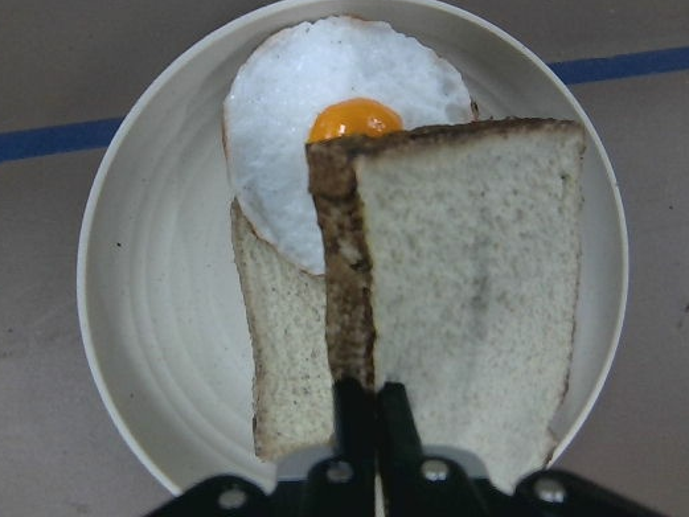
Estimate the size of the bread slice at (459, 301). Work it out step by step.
Physical span ≈ 9.0 cm
Edge pixels: (444, 127), (472, 451)
Apparent span = √((472 − 444)² + (451 − 127)²) = 325 px
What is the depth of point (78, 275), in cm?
19.5
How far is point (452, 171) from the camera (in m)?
0.15
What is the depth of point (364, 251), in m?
0.14
